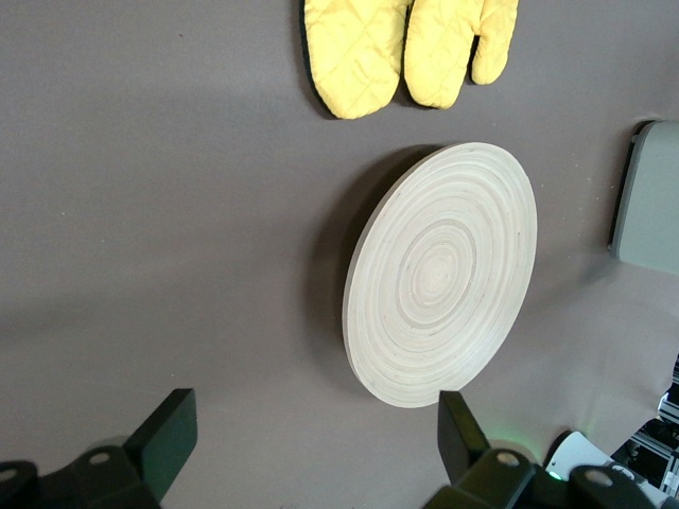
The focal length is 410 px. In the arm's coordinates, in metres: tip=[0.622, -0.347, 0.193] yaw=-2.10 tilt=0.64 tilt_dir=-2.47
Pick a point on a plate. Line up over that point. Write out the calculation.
Plate: pixel (440, 276)
Where the gripper would land: (185, 279)
Offset right in the picture ≈ 0.273 m
Offset up in the picture ≈ -0.055 m
Picture right, in the arm's axes = (cos(yaw), sin(yaw)) = (cos(-2.10), sin(-2.10)) = (-0.505, -0.863)
Picture up, in the arm's axes = (-sin(yaw), cos(yaw)) = (0.863, -0.505)
Move = offset right * picture right + offset up * picture up = 0.273 * (-0.505, -0.863) + (-0.055) * (0.863, -0.505) = (-0.185, -0.208) m
Target = tip + move = (0.622, -0.347) + (-0.185, -0.208) = (0.437, -0.555) m
Length of the move = sqrt((-0.185)^2 + (-0.208)^2) = 0.278 m
Lined up to begin with (within 0.02 m)? 0.278 >= 0.02, so no
